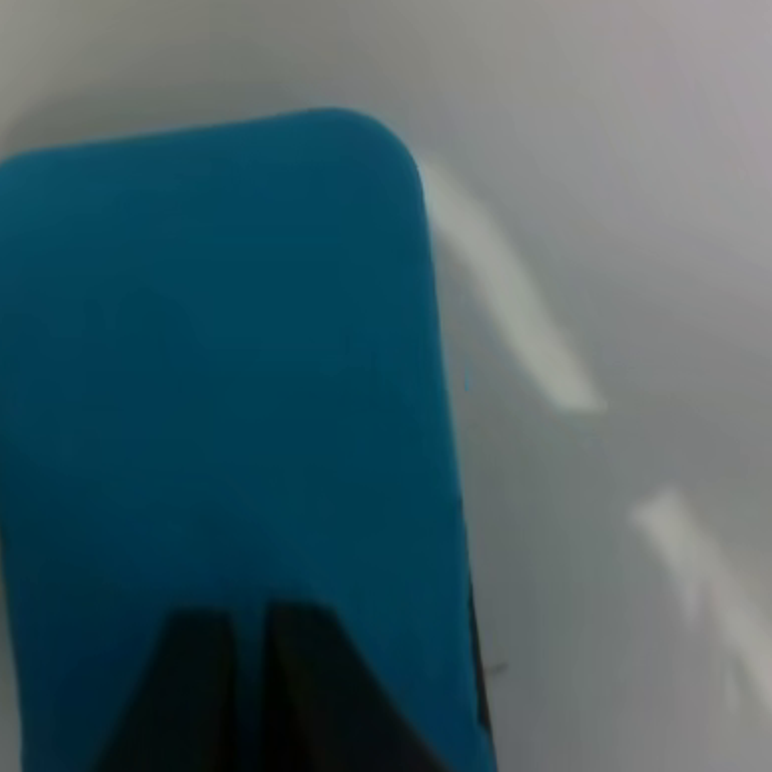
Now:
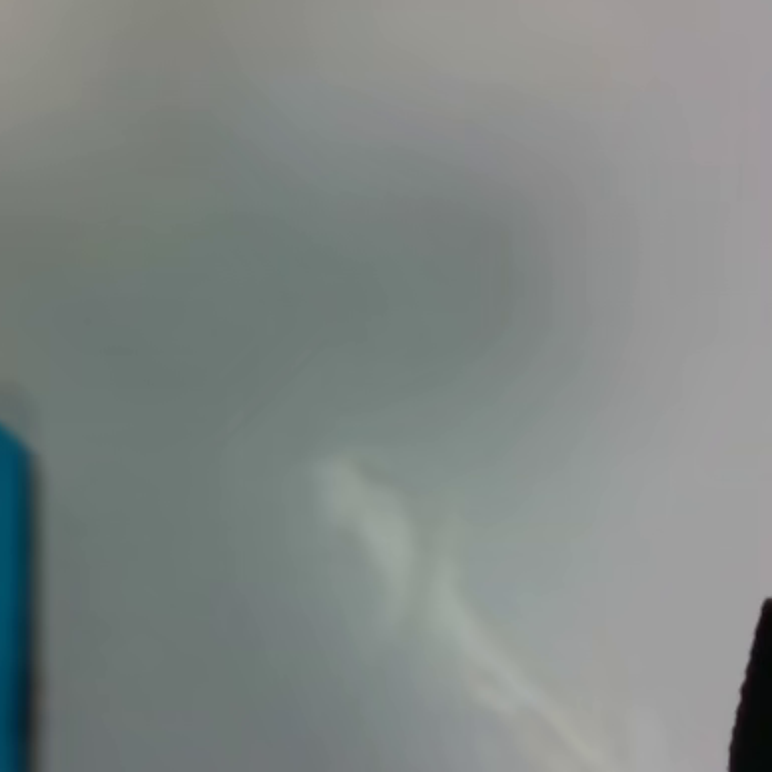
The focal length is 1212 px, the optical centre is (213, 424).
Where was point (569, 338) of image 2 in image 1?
out of view
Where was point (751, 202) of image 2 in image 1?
out of view
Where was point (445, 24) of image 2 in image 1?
out of view
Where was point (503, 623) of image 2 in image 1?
out of view
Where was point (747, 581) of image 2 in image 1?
out of view
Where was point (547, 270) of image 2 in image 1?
out of view
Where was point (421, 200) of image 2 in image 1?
out of view
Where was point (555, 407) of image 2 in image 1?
out of view
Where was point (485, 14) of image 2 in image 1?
out of view
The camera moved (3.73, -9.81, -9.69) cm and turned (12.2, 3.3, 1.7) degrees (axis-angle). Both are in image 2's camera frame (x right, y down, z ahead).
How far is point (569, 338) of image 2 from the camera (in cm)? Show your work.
Same point in image 1: out of view, so can't triangulate
Depth ≈ 28.2 cm
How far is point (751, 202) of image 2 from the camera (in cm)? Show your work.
Same point in image 1: out of view, so can't triangulate
Depth ≈ 28.9 cm
